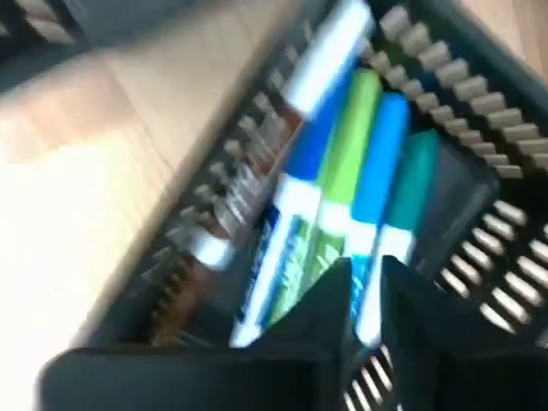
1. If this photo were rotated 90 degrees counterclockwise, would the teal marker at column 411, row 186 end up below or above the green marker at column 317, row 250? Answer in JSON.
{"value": "above"}
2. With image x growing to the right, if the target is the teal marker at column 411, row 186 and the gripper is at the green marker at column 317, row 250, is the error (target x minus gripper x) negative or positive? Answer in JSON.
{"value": "positive"}
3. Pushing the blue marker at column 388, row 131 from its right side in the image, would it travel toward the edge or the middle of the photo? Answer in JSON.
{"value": "the middle"}
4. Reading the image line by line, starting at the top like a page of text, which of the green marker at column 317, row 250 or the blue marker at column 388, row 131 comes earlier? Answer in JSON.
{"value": "the blue marker"}
